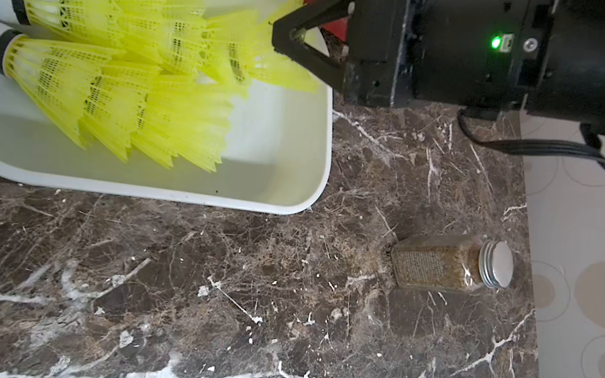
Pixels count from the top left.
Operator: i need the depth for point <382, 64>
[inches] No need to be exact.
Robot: Depth: 7 in.
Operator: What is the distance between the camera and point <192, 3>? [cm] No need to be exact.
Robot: Roughly 26 cm from the viewpoint.
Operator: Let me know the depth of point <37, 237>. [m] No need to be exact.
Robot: Maybe 0.23 m.
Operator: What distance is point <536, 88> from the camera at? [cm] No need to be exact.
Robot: The camera is 17 cm from point <536, 88>.
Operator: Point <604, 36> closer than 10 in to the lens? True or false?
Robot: true
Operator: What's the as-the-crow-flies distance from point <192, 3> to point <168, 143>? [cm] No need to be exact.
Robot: 10 cm
